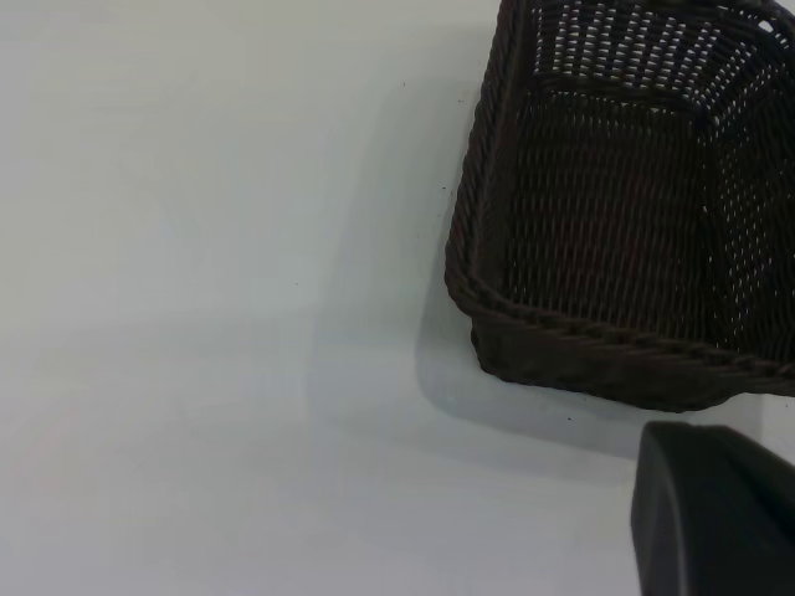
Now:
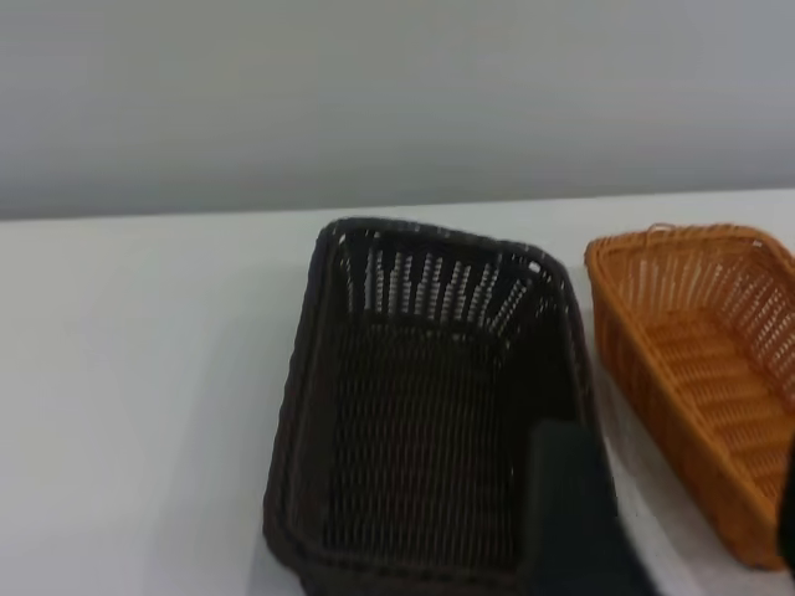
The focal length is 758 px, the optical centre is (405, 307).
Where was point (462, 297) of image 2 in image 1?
[670, 61]
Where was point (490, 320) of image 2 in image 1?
[699, 91]
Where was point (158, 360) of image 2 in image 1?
[330, 118]
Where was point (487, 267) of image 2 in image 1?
[706, 25]
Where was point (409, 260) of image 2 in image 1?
[612, 12]
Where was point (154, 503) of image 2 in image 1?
[328, 257]
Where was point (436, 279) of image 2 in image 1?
[642, 38]
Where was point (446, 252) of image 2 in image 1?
[658, 4]
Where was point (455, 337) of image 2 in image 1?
[654, 109]
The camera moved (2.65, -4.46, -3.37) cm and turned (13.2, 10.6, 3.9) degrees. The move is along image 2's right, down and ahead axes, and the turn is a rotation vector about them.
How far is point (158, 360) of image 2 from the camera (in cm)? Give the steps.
In image 1: (330, 118)
Lens distortion: small
Without the rotation = (330, 118) rotated by (-13.2, -10.6, -3.9) degrees = (181, 304)
Parallax in y = 304 - 360 = -56 px
Pixels from centre = 304 - 307 = -3 px
Depth = (focal length * move down - pixels from centre * move ahead) / parallax = (758 * (-4.46) - (-3) * (-3.37)) / (-56) = (-3380.68 - 10.11) / (-56) = -3390.79 / (-56) = 60.5 cm
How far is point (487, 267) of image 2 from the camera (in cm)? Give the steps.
In image 1: (706, 25)
Lens distortion: small
Without the rotation = (706, 25) rotated by (-13.2, -10.6, -3.9) degrees = (529, 207)
Parallax in y = 207 - 267 = -60 px
Pixels from centre = 207 - 307 = -100 px
Depth = (focal length * move down - pixels from centre * move ahead) / parallax = (758 * (-4.46) - (-100) * (-3.37)) / (-60) = (-3380.68 - 337) / (-60) = -3717.68 / (-60) = 62.0 cm
